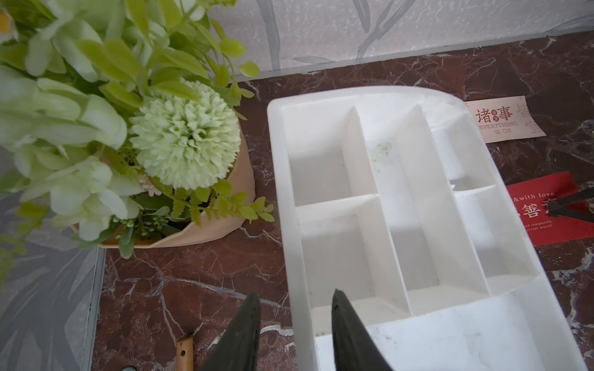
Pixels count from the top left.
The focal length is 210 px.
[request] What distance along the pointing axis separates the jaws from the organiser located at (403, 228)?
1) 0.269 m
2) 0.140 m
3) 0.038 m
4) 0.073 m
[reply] 4) 0.073 m
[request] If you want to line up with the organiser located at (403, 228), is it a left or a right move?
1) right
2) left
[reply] 1) right
